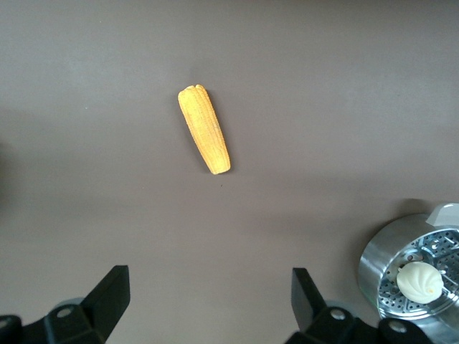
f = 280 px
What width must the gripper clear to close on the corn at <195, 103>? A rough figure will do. 5 centimetres.
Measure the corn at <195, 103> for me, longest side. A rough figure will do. 15 centimetres.
